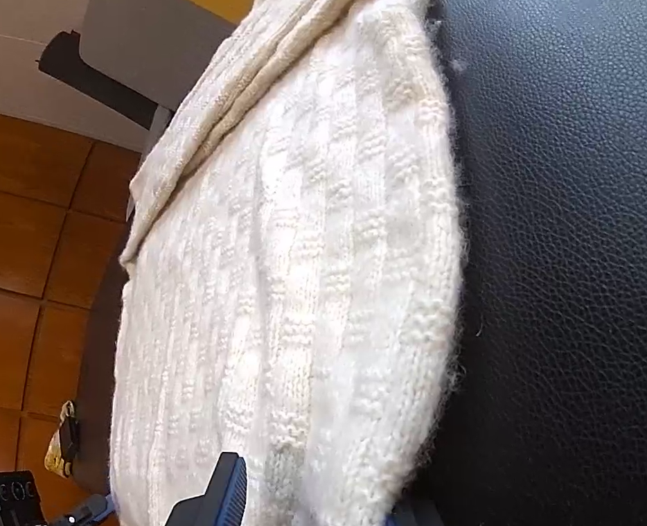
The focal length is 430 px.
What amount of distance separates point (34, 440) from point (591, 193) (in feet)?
4.661

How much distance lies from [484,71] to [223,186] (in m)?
0.200

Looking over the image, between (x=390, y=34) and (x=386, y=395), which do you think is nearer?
(x=386, y=395)

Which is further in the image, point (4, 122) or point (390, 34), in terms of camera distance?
point (4, 122)

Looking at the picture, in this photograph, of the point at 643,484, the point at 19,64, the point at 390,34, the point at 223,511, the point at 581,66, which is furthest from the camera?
the point at 19,64

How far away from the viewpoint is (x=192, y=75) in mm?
1093

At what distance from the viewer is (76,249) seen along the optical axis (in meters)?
1.365

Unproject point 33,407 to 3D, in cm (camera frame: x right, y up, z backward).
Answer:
(-90.7, -40.6, -104.1)

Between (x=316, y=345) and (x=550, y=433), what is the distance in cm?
8.5

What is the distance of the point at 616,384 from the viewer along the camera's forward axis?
7.7cm

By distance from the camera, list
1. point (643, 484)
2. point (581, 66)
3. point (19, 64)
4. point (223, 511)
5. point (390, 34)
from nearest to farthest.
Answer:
point (643, 484)
point (223, 511)
point (581, 66)
point (390, 34)
point (19, 64)

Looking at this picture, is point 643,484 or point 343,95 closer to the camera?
point 643,484

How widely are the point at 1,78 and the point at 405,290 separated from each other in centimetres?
181.0

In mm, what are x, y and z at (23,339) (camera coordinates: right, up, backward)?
(-969, -200, -1109)

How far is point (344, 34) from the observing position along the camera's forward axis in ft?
0.704

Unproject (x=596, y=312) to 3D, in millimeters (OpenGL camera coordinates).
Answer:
(66, -9, -87)

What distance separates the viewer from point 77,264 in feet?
4.415

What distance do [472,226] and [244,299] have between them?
0.119 m

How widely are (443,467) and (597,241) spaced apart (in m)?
0.075

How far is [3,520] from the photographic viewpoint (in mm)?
284

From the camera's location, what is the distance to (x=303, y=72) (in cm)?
24.6

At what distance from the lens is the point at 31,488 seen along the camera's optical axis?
350 millimetres

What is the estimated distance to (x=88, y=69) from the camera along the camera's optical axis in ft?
3.691
